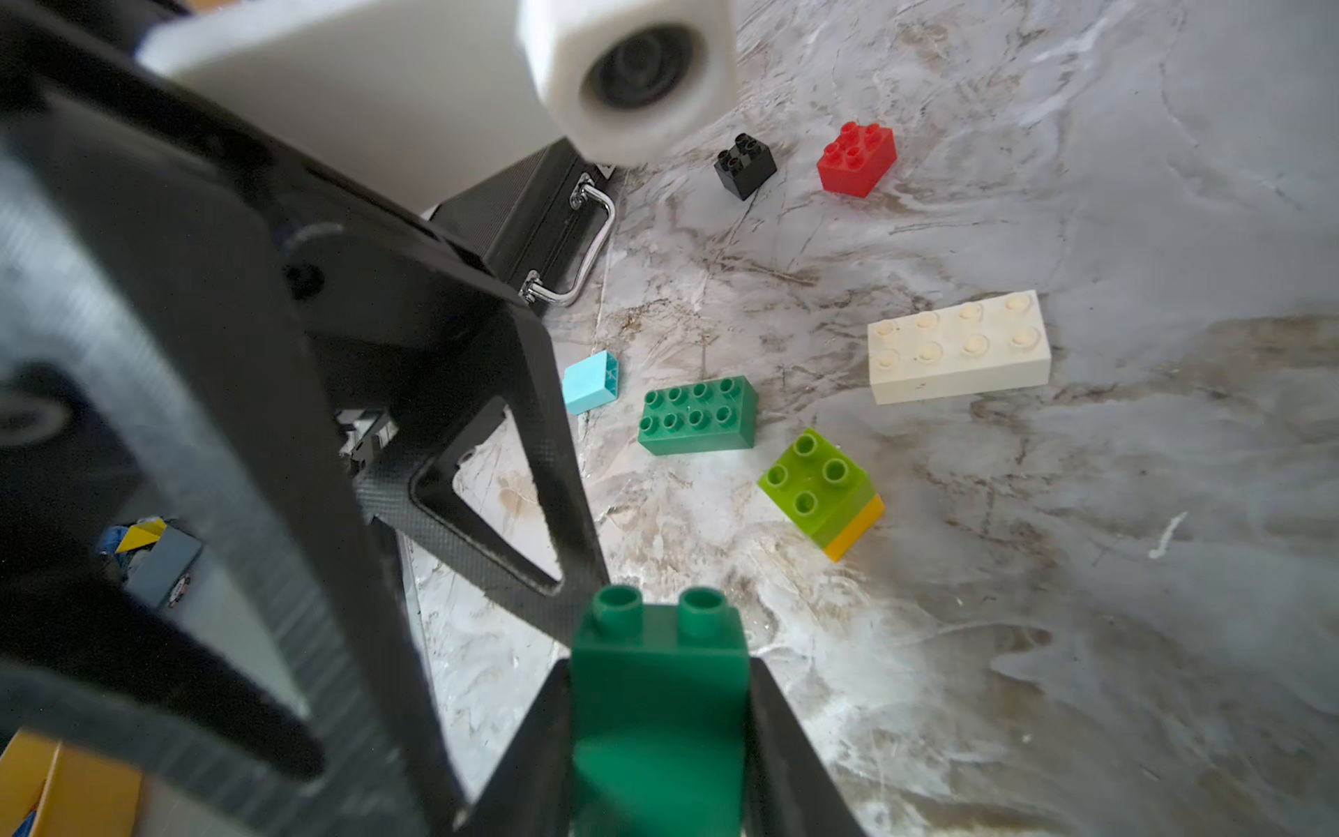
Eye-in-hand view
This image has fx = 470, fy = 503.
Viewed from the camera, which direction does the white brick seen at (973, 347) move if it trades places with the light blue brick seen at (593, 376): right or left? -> left
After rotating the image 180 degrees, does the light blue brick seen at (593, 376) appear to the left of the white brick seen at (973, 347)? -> no
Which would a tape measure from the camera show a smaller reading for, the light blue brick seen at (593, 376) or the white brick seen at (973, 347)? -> the white brick
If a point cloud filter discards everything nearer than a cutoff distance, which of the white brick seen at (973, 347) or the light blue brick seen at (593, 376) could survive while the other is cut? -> the light blue brick
